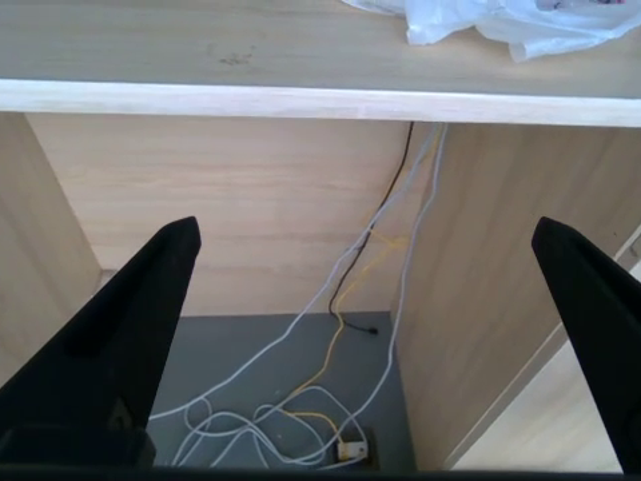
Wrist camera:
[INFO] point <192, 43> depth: 275 mm
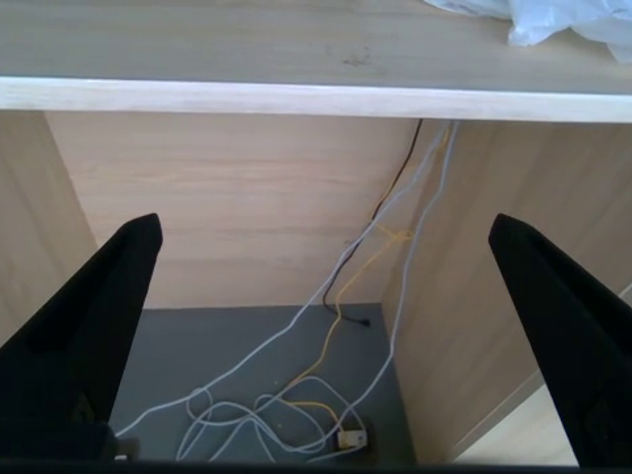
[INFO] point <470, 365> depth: 765 mm
